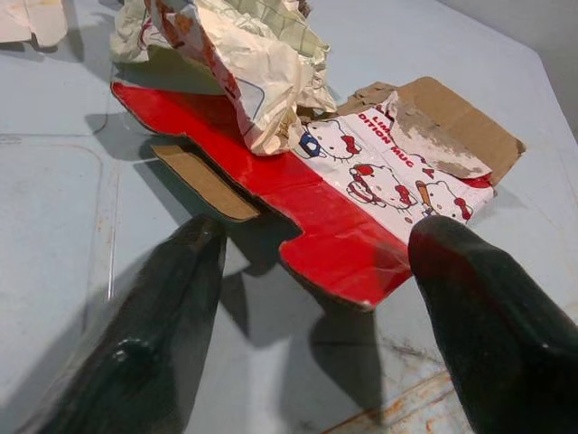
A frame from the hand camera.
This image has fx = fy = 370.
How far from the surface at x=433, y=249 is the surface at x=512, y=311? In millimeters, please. about 29mm
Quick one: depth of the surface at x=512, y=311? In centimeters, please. about 6.1cm
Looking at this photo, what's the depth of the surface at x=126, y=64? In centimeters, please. about 15.7cm
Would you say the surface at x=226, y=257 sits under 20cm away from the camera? yes
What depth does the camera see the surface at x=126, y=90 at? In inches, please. about 4.8in
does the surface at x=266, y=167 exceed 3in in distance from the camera yes
